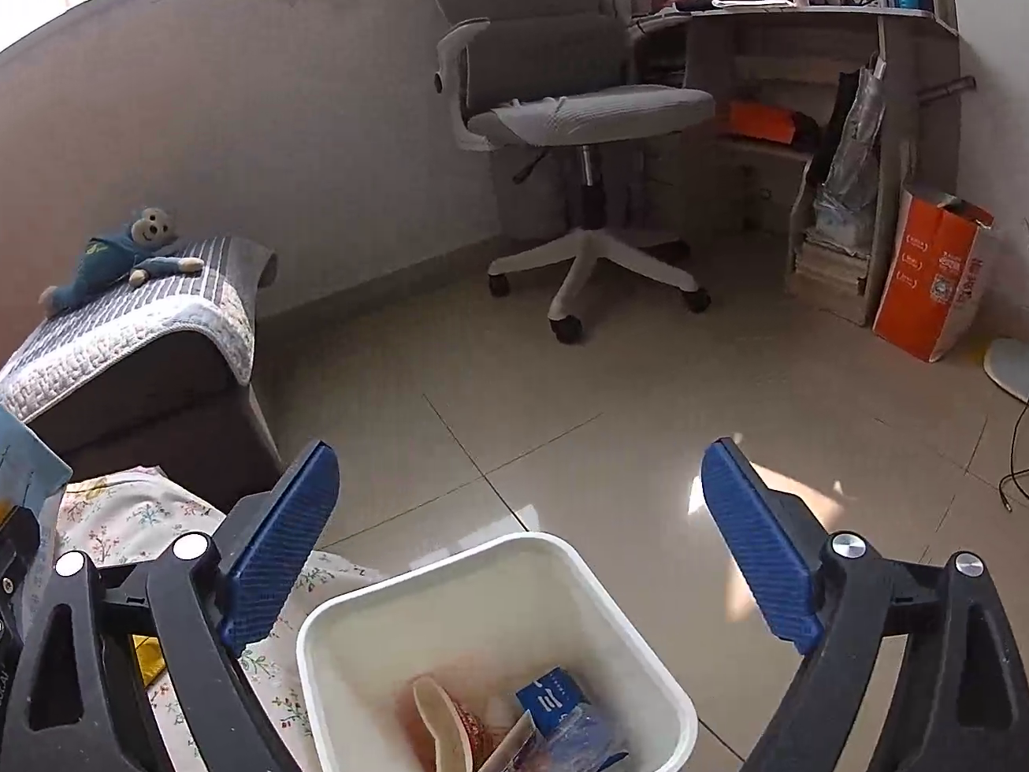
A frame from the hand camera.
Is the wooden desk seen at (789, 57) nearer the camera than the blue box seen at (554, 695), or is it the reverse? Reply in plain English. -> The blue box, by the look of it.
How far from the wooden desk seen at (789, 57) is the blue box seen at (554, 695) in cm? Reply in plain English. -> ~148 cm
